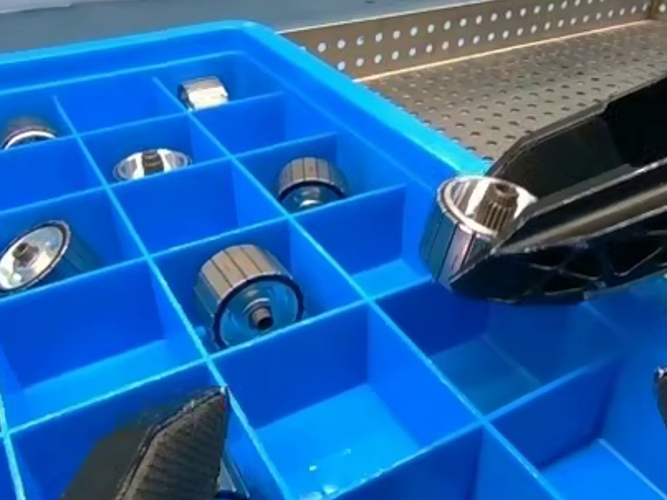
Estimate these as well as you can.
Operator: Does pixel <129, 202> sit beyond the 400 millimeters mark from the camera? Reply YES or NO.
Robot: NO
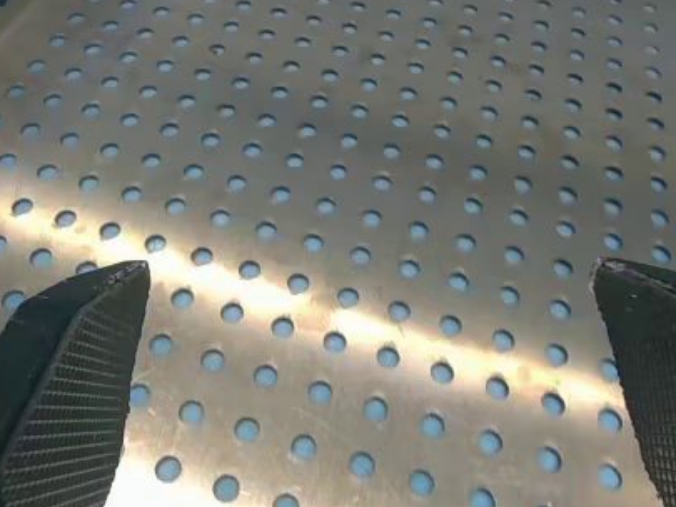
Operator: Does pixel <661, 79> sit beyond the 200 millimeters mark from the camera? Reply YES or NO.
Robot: YES
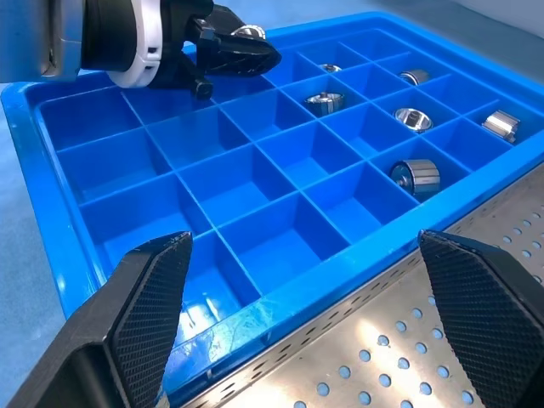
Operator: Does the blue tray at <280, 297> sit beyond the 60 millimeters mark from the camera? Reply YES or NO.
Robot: YES
